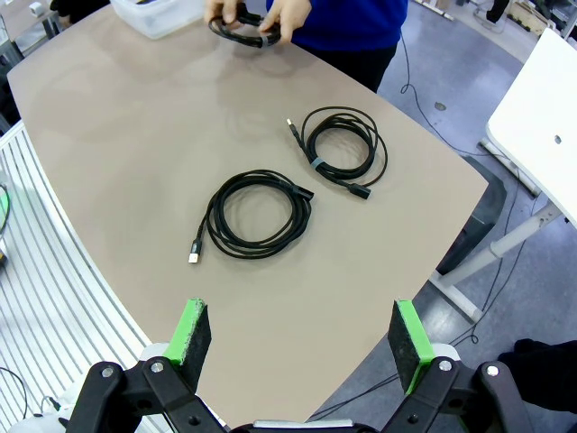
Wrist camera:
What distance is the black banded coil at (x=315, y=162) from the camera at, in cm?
Approximately 51.1 cm.
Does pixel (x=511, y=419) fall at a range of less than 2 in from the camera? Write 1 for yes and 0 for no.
0
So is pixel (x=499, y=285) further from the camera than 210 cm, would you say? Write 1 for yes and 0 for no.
0
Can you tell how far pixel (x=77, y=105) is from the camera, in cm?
Approximately 58.1 cm.
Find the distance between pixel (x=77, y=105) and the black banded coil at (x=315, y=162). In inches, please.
Approximately 21.2 in.
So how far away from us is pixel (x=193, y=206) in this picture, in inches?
Approximately 19.3 in.
